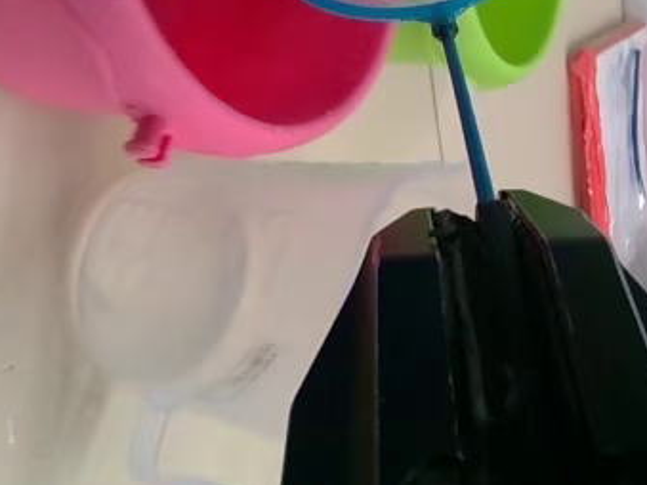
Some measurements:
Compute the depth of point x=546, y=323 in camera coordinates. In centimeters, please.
Around 6.5 cm.
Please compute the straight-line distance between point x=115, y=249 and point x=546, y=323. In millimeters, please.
Around 226 mm.
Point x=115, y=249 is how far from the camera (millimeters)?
Around 271 mm.
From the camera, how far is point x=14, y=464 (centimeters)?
Around 25.6 cm.
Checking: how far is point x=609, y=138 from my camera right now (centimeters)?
Around 62.8 cm.
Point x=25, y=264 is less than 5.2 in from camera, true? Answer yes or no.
No.
